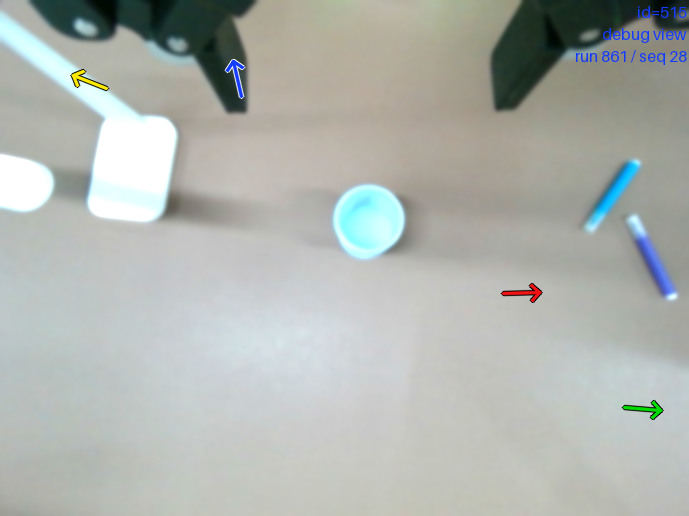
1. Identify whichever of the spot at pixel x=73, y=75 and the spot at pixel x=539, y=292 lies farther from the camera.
the spot at pixel x=539, y=292
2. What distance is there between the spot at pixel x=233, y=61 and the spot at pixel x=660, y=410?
approx. 735 mm
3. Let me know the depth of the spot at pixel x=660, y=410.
approx. 595 mm
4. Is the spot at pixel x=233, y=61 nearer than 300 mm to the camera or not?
yes
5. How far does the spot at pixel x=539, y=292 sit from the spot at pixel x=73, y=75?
approx. 683 mm
